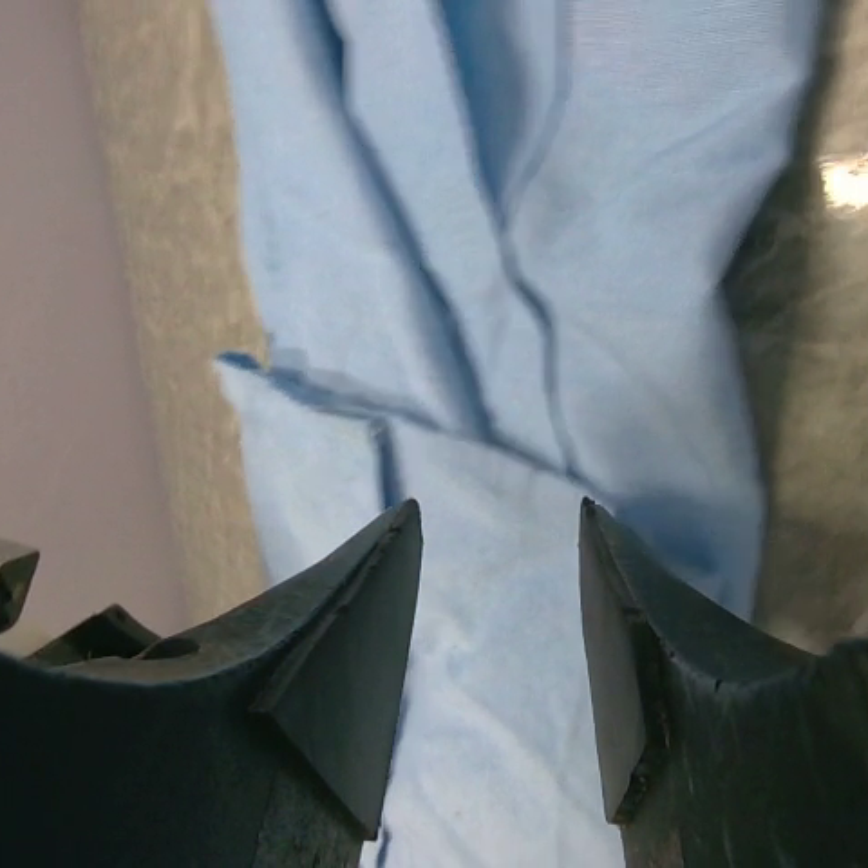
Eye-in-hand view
how far do the fingers have to go forward to get to the blue cloth at (501,194)
Answer:
approx. 0.062 m
Follow the gripper's pointing line: does it get within 0.021 m of the blue cloth at (501,194)? Yes or no?
Answer:
no
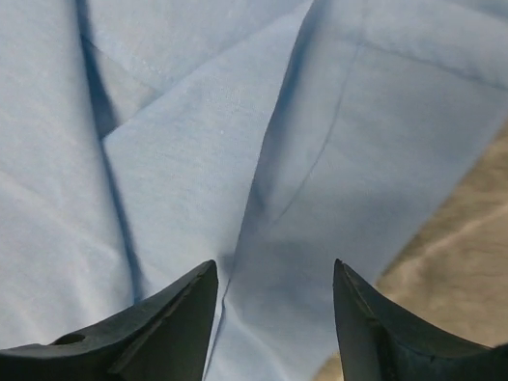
how far do the fingers have to go forward to get to the blue cloth at (271,135)
Answer:
approx. 0.051 m
Follow the gripper's pointing line: does it get within 0.04 m of the blue cloth at (271,135)? Yes or no?
Answer:
yes
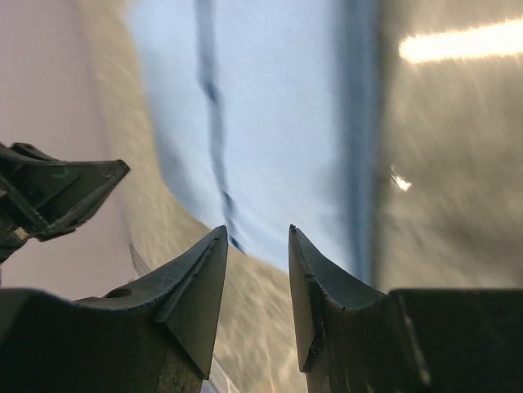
how far do the fingers have to go forward to get to the blue cloth at (262,92)
Answer:
approx. 0.085 m
Follow the gripper's pointing line: does it get within 0.01 m of the blue cloth at (262,92)? Yes or no?
Answer:
no
